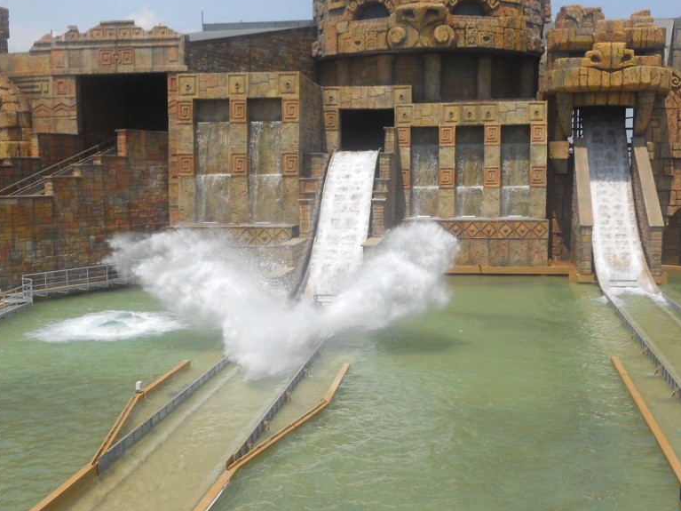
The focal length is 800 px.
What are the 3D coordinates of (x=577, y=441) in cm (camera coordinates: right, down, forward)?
(282, 220, 942)

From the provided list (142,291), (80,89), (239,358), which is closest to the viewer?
(239,358)

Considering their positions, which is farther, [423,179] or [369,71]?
[369,71]

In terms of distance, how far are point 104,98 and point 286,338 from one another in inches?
564

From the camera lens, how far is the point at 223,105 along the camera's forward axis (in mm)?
22347

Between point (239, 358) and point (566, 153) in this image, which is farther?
point (566, 153)

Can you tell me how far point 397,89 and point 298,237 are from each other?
617 centimetres

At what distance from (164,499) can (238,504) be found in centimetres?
82

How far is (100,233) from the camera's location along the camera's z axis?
2118cm

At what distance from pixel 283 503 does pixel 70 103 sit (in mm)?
18905

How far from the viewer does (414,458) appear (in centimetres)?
891

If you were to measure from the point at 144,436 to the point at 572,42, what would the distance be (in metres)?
18.5

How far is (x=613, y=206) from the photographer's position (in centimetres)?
2266

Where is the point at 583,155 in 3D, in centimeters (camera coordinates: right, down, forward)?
(707, -291, 2321)

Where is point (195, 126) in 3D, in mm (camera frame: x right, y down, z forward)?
(-4050, -3601, 22399)

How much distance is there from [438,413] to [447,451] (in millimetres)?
1367

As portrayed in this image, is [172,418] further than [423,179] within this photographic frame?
No

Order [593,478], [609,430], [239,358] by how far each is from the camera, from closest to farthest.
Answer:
[593,478] < [609,430] < [239,358]

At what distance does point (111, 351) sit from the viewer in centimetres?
1403

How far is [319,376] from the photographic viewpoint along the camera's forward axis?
41.0ft

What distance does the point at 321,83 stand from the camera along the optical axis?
31.2 metres

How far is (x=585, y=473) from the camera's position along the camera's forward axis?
8473 mm

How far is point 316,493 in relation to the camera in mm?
8038
